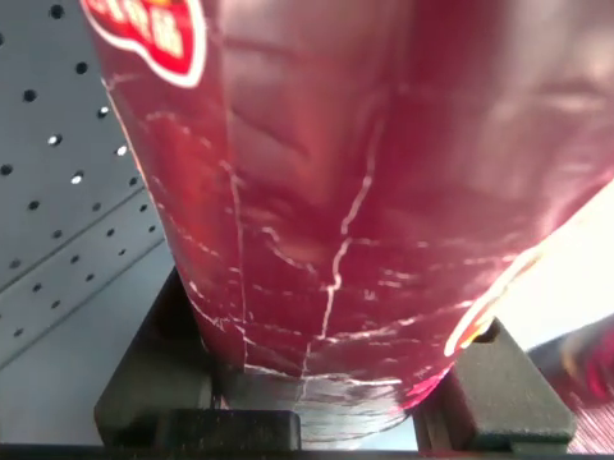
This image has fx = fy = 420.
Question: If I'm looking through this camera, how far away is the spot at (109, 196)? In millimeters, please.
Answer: 225

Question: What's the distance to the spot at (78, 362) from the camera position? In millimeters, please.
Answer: 236

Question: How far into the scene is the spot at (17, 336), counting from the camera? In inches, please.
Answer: 9.0

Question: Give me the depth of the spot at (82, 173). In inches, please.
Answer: 8.0

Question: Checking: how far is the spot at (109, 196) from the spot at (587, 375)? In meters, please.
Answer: 0.230

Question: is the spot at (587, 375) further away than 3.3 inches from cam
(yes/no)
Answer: Yes

